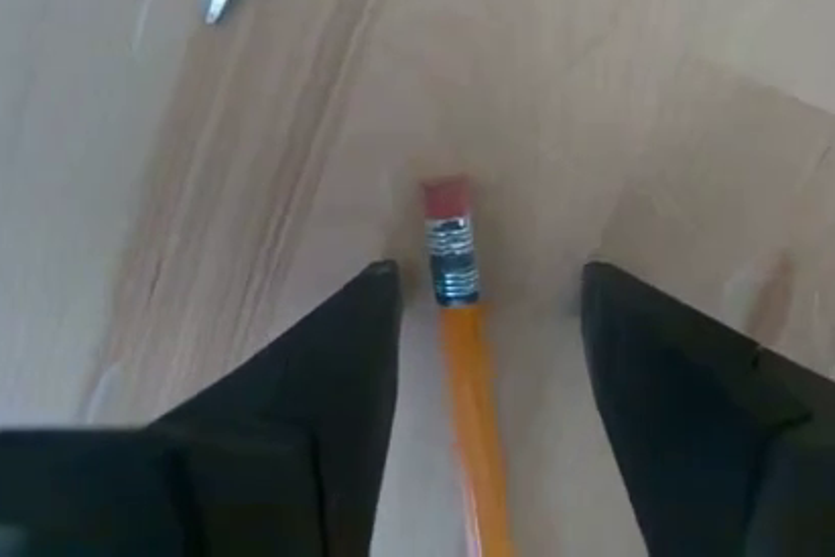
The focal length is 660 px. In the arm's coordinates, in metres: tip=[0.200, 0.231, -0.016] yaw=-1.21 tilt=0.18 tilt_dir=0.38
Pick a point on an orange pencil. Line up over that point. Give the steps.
Orange pencil: pixel (466, 348)
Going straight down, the gripper lands at: (489, 301)
Error right in the image ≈ -0.004 m
Error up in the image ≈ -0.006 m
Image right, in the arm's axes = (cos(yaw), sin(yaw)) = (cos(-1.21), sin(-1.21)) = (0.353, -0.936)
Image up, in the arm's axes = (-sin(yaw), cos(yaw)) = (0.936, 0.353)
Move = error right × image right + error up × image up = -0.004 × (0.353, -0.936) + (-0.006) × (0.936, 0.353) = (-0.007, 0.002) m
New position = tip + move = (0.200, 0.231) + (-0.007, 0.002) = (0.193, 0.233) m
Length of the move = √((-0.007)² + 0.002²) = 0.007 m
Lined up before the move (within 0.02 m)? 0.007 < 0.02, so yes
